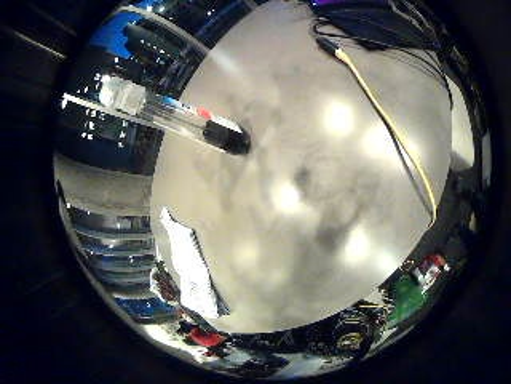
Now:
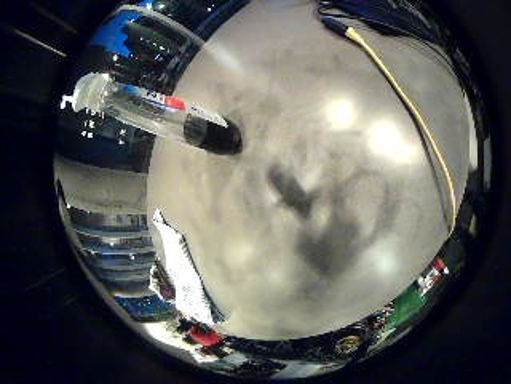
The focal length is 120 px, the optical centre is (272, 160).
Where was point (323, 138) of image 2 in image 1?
[317, 143]
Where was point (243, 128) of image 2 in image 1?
[252, 133]
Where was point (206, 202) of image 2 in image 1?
[217, 199]
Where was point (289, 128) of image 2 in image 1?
[290, 135]
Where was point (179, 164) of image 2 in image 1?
[190, 166]
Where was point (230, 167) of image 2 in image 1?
[240, 167]
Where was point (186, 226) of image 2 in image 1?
[195, 222]
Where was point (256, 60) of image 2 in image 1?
[260, 73]
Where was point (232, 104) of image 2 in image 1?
[240, 114]
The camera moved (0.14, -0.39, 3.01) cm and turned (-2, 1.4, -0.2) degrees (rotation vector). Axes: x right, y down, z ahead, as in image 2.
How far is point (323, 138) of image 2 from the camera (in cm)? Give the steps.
In image 1: (317, 143)
Lens distortion: small
With the camera's turn undone = (317, 143) rotated by (2, -1.4, 0.2) degrees = (314, 139)
Parallax in x = 314 - 323 = -9 px, too small to triangulate
Depth ≈ 11.7 cm
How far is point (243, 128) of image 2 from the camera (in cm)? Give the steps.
In image 1: (252, 133)
Lens distortion: small
With the camera's turn undone = (252, 133) rotated by (2, -1.4, 0.2) degrees = (249, 128)
Parallax in x = 249 - 243 = 6 px, too small to triangulate
Depth ≈ 16.9 cm
